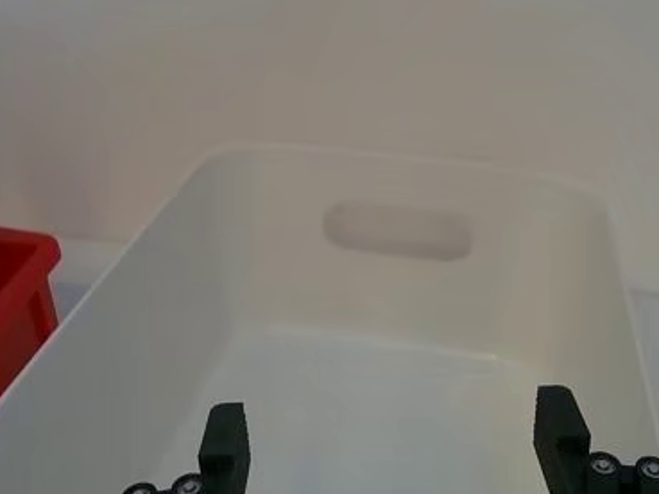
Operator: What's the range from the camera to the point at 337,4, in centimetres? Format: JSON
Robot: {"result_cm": 36.4}
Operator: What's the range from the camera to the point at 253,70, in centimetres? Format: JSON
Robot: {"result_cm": 39.5}
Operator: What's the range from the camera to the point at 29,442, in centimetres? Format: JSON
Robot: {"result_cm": 23.2}
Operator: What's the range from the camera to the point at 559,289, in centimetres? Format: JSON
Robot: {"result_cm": 33.3}
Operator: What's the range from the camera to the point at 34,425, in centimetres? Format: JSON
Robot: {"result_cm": 23.3}
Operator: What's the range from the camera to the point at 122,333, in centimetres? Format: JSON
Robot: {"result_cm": 28.4}
